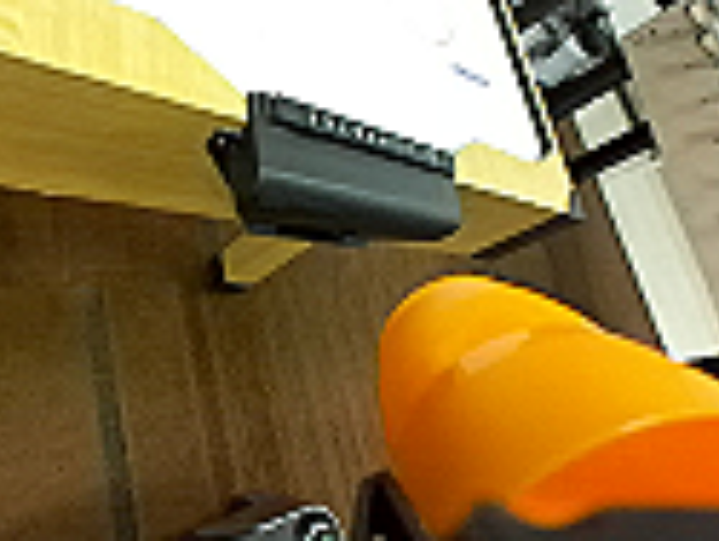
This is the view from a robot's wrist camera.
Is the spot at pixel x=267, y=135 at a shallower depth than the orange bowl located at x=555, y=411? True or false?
false
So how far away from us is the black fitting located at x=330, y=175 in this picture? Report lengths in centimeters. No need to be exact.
Somewhere near 39 centimeters.
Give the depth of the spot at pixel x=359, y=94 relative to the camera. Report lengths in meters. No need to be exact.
0.49 meters from the camera.
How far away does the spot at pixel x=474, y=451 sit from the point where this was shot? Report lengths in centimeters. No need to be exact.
Around 11 centimeters.
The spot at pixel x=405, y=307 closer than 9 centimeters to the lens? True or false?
false
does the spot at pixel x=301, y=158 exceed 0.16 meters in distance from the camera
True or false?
true
